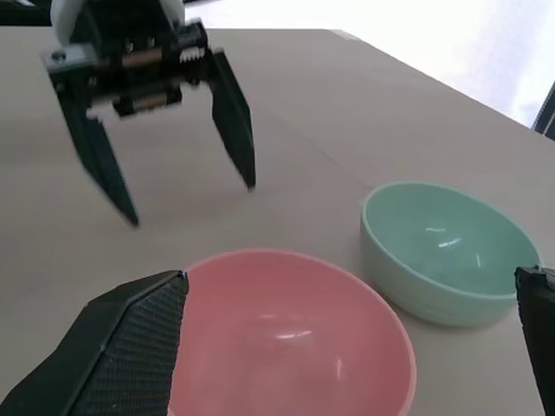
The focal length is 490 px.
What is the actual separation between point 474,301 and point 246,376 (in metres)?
0.14

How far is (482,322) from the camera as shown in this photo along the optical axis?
0.973 ft

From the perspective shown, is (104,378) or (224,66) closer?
(104,378)

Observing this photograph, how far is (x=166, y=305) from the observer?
0.09 metres

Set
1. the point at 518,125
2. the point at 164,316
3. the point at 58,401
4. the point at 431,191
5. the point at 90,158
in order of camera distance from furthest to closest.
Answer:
the point at 518,125, the point at 431,191, the point at 90,158, the point at 164,316, the point at 58,401

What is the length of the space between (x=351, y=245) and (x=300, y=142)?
169 mm

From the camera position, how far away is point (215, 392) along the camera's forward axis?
0.24m

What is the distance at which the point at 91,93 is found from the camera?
0.807 ft

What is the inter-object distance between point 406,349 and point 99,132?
18.8 cm

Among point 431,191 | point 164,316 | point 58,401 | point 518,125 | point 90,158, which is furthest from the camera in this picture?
point 518,125

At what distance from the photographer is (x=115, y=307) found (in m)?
0.08

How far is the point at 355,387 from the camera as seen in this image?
25.4 cm

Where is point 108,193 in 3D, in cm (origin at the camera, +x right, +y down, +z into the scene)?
(-8.7, -0.7, 25.6)

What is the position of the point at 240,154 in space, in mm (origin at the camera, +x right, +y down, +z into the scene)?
(-22, -32, 299)

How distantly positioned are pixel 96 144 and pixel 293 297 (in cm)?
13.5

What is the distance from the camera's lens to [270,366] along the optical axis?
0.27m

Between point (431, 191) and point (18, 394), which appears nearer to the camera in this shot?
point (18, 394)

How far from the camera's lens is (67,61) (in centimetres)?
23.4

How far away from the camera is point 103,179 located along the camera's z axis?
25.1 centimetres

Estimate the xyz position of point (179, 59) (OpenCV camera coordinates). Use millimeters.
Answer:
(-51, -78, 259)

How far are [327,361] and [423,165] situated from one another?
319mm

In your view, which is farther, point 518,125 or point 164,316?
point 518,125

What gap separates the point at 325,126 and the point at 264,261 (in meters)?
0.32
